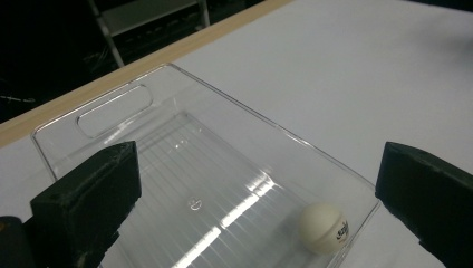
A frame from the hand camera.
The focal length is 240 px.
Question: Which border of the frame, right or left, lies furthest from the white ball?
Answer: left

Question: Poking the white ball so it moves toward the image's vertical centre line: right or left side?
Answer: right

